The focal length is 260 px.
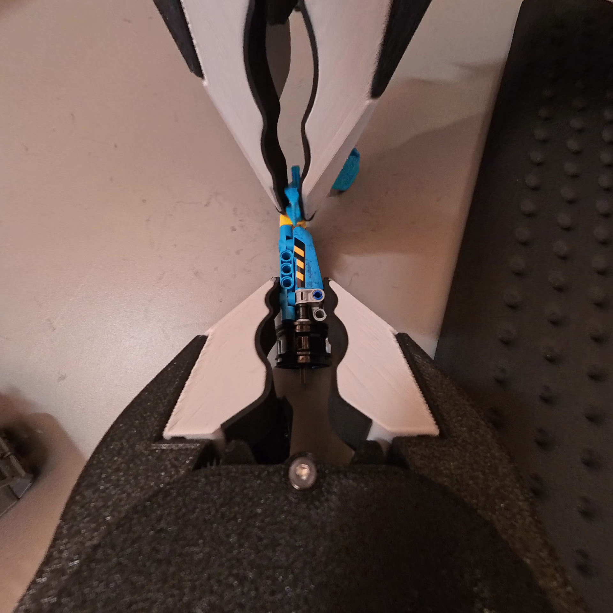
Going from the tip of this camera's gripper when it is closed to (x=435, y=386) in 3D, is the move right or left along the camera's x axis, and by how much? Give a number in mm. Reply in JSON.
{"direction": "right", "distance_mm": 37}

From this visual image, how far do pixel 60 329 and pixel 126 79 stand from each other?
19.8 cm

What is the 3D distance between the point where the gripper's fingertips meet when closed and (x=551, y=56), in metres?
0.275

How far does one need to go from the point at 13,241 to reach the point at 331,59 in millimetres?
209

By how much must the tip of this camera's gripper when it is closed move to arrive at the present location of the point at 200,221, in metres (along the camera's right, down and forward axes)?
(-0.071, -0.042, 0.018)

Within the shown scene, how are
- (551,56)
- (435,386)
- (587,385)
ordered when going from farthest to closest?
(551,56), (587,385), (435,386)

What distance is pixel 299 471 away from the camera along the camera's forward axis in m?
0.053

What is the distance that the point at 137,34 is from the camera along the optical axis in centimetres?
21.5

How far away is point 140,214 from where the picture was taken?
0.557ft

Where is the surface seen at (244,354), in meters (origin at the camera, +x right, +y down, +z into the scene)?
(-0.021, 0.016, 0.085)

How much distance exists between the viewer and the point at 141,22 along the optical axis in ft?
0.719

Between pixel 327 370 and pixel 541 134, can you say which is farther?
pixel 541 134

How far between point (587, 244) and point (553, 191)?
0.131ft

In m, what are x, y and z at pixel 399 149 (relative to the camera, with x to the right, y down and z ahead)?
(0.071, -0.119, 0.196)

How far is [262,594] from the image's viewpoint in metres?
0.038

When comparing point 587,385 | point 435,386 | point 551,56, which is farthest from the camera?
point 551,56

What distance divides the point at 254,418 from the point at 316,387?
0.081 meters

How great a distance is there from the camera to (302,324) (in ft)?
0.419

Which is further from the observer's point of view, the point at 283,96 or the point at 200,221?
the point at 283,96

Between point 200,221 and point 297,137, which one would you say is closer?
point 200,221

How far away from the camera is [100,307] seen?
151mm

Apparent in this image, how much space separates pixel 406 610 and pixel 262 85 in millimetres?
141

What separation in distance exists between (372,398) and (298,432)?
8.3cm

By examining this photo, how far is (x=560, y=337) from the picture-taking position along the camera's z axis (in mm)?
140

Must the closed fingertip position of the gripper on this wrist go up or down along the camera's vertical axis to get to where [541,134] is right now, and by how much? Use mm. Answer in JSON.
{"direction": "up", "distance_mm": 106}

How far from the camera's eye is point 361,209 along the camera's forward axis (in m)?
0.179

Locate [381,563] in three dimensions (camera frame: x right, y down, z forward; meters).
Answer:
(0.012, 0.041, 0.041)
